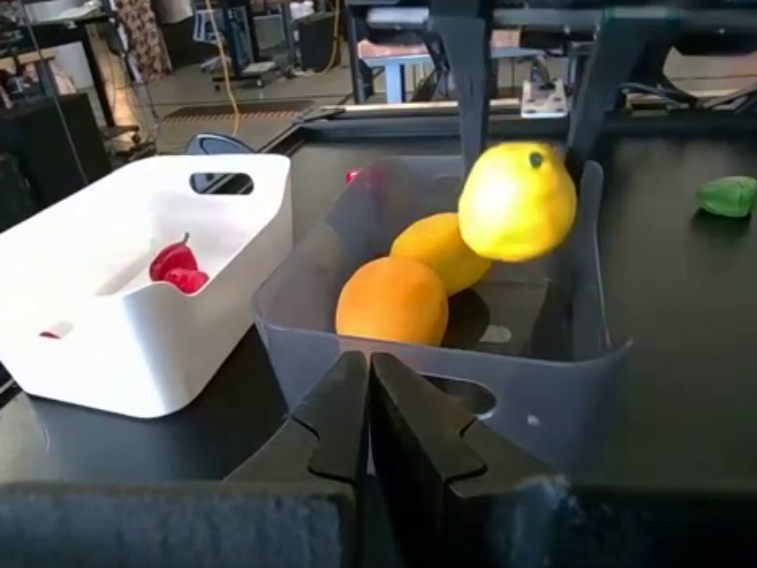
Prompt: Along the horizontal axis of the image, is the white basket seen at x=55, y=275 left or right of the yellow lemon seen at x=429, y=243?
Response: left

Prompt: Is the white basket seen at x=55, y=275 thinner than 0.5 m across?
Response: yep

